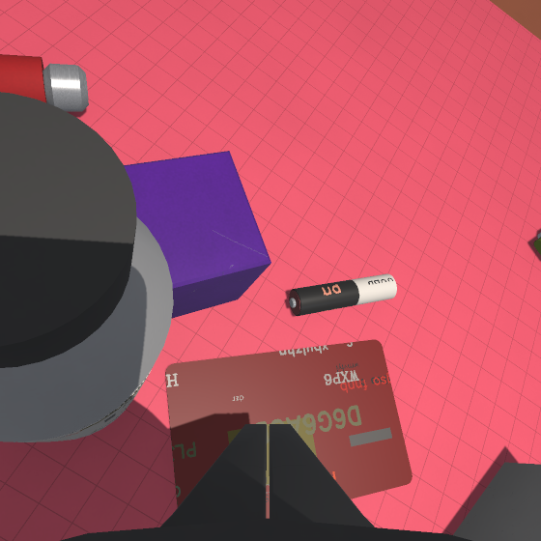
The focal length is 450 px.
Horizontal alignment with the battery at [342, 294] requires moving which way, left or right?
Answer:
right
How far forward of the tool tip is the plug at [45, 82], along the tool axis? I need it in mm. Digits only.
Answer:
33
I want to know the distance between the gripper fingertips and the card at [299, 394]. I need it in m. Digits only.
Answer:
0.04
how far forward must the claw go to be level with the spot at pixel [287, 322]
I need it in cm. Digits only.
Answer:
5
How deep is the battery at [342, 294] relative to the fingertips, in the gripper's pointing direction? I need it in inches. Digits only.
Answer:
2
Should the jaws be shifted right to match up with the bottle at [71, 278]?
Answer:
Nope.
